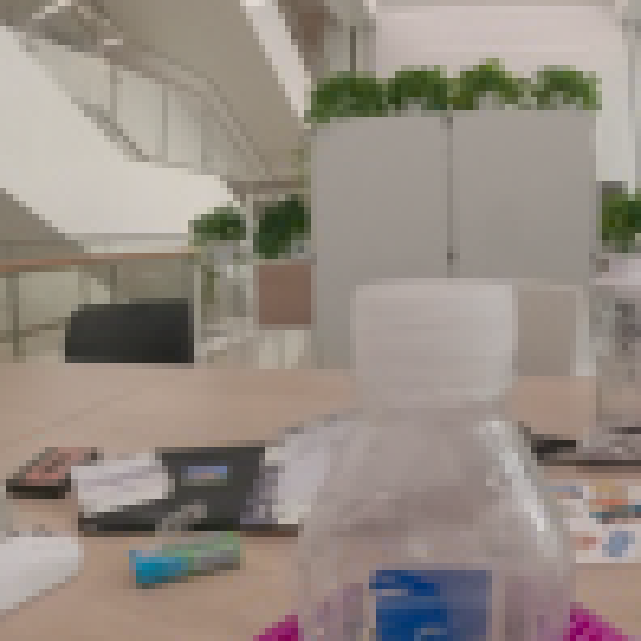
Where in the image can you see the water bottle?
(430,592)

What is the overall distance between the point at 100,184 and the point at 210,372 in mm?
3528

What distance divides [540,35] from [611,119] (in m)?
1.708

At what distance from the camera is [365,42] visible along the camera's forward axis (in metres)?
8.323

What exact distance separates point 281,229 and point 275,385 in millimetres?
2562

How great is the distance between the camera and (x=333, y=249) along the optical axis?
10.347 feet

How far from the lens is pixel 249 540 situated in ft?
1.397

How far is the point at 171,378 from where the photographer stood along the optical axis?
3.612 ft

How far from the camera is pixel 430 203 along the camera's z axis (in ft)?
9.704

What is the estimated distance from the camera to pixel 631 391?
575 millimetres

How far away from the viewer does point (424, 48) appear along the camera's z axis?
26.200 ft

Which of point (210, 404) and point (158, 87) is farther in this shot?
point (158, 87)

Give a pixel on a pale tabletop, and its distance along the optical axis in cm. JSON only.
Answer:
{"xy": [35, 637], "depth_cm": 28.5}

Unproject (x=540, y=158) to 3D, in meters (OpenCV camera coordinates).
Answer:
(1.125, -0.884, 2.756)

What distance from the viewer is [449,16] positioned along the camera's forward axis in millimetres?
7773

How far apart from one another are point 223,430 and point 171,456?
13.4 centimetres

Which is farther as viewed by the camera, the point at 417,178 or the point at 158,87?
the point at 158,87

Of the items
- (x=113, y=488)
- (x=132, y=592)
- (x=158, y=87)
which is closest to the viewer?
(x=132, y=592)

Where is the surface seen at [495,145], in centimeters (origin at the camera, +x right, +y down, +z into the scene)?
(89.4, -95.3, 282.6)
